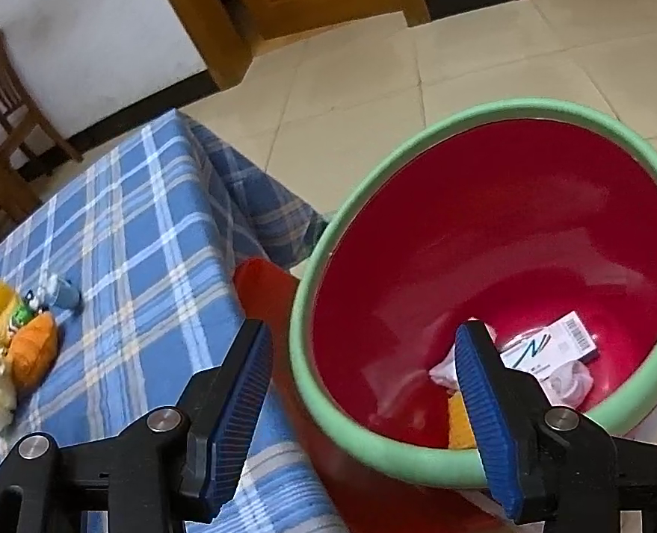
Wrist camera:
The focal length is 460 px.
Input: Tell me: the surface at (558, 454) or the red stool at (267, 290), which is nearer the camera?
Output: The surface at (558, 454)
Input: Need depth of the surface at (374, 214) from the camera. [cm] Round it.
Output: 34 centimetres
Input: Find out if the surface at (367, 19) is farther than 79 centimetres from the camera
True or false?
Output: True
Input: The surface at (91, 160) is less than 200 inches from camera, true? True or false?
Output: True
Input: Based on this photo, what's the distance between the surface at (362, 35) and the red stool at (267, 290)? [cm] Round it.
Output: 168 centimetres
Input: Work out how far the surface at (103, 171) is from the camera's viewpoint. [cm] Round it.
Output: 48 centimetres
